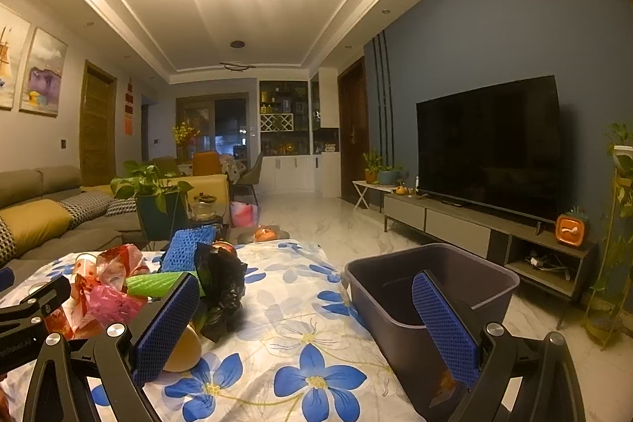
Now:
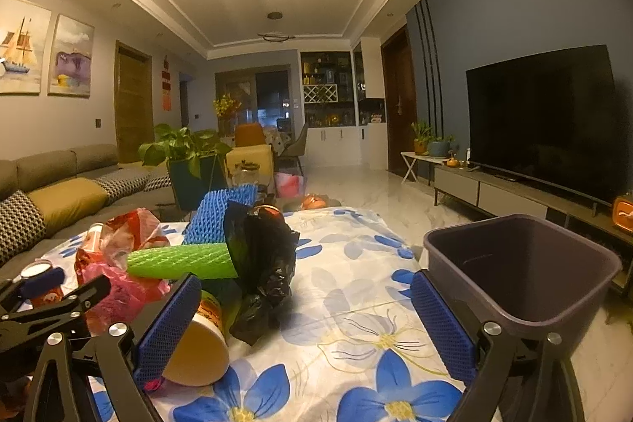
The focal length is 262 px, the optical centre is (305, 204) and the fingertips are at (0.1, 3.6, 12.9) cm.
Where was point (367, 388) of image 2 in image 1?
[293, 367]
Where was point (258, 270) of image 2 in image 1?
[218, 290]
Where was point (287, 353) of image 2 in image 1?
[240, 346]
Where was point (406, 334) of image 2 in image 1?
[323, 334]
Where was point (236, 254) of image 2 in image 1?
[203, 279]
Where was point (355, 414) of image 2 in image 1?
[286, 383]
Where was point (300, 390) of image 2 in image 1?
[249, 368]
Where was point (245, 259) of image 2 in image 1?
[209, 283]
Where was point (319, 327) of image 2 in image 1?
[261, 329]
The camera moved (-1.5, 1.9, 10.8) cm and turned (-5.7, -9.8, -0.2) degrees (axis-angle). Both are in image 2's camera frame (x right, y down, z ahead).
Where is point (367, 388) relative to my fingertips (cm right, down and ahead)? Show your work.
In image 1: (293, 367)
Lens distortion: too large to triangulate
Estimated depth ≈ 14.9 cm
Right of the camera ≈ 4.4 cm
Down from the camera ≈ 13.1 cm
Offset = (right, down, depth) − fingertips = (4.4, 13.1, 14.9) − (0.1, 3.6, 12.9) = (4.3, 9.5, 2.0) cm
Is that point where the fingertips would close? no
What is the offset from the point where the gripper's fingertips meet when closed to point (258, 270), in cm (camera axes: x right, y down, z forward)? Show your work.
In image 1: (218, 290)
Lens distortion: too large to triangulate
Estimated depth ≈ 24.2 cm
Right of the camera ≈ -4.5 cm
Down from the camera ≈ 6.3 cm
Offset = (right, down, depth) − fingertips = (-4.5, 6.3, 24.2) − (0.1, 3.6, 12.9) = (-4.6, 2.7, 11.3) cm
Is that point where the fingertips would close? no
